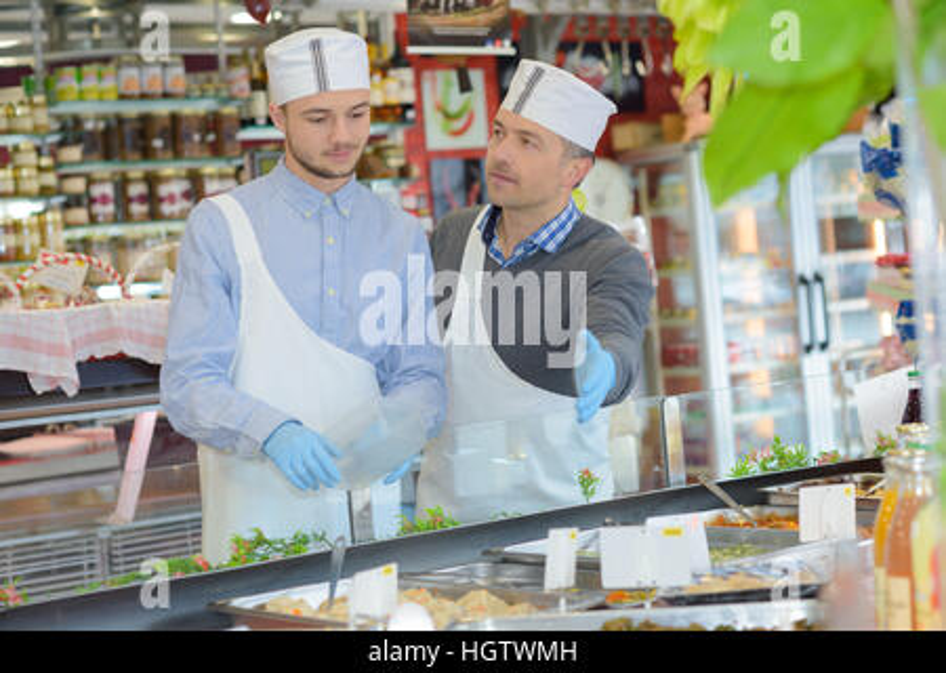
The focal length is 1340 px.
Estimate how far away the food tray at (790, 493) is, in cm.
243.8
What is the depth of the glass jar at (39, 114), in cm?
645.7
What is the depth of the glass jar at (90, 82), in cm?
643.0
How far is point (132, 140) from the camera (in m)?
6.676
